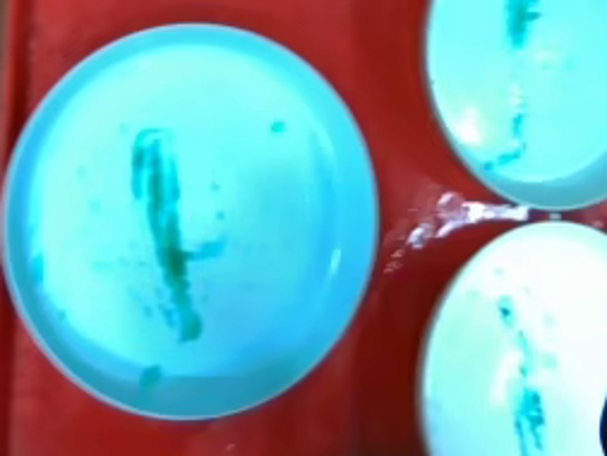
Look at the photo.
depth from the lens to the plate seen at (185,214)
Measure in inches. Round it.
15 in.
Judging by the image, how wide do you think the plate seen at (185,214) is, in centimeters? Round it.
19 cm.
